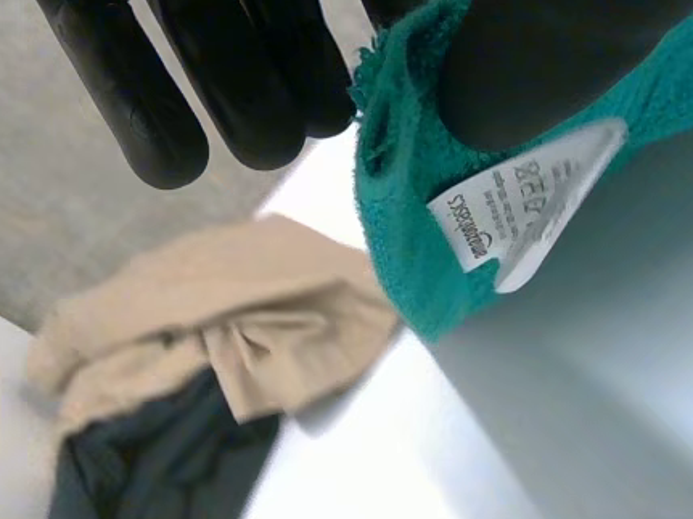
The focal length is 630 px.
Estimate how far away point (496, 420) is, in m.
0.324
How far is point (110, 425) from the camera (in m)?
0.418
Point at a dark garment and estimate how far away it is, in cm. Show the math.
Position in the image: (155, 482)
Edge pixels: (58, 462), (264, 462)
Apparent size = 264 − 58 = 206 px
Actual size ≈ 13.3 cm
Distance from the camera = focal length × actual size / apparent size = 630 × 13.3 / 206 = 40.7 cm
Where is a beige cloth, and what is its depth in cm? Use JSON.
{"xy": [266, 302], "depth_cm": 43.4}
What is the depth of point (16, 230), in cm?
70.4
